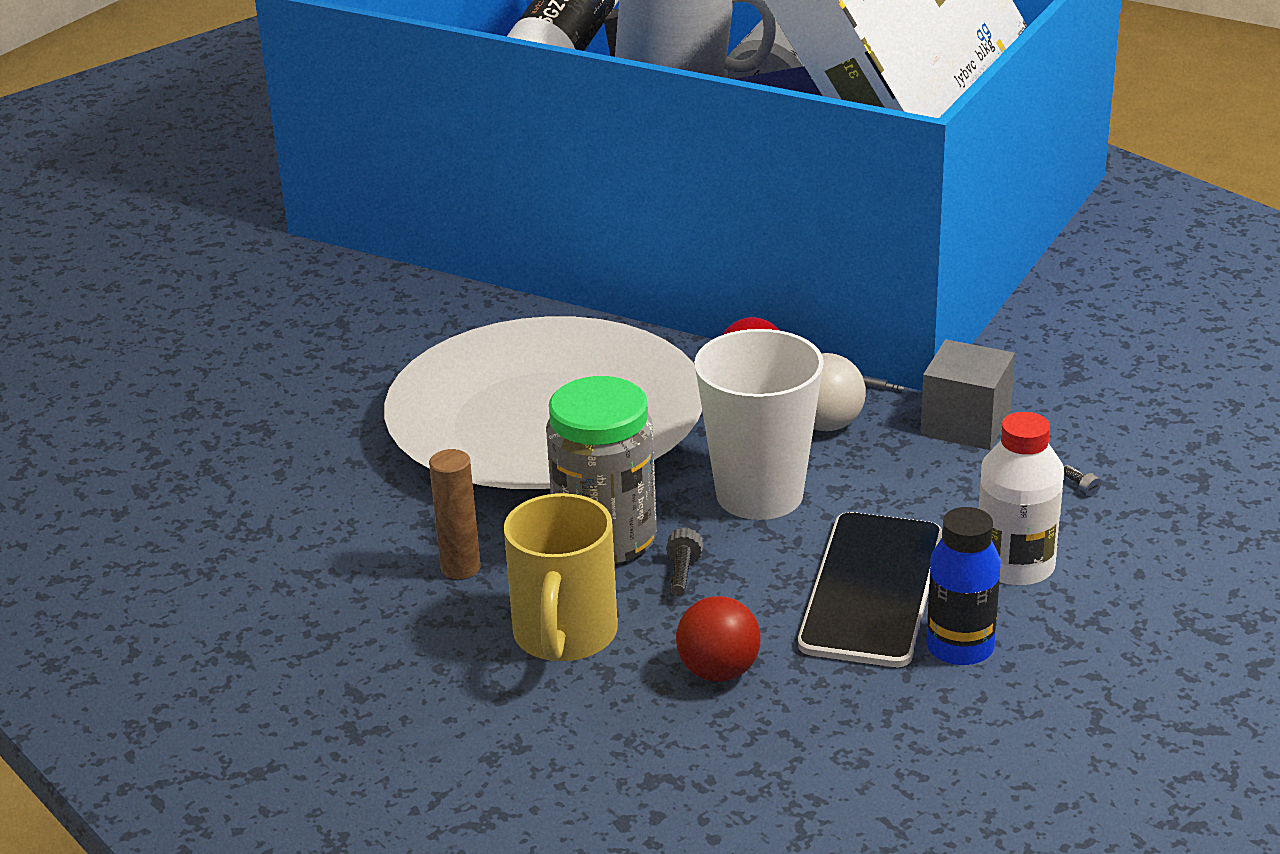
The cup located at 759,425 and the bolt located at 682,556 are 0.10 metres apart.
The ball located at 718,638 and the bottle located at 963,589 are 0.15 metres apart.
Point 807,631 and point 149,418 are 0.56 metres apart.
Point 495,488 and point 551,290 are 0.27 metres apart.
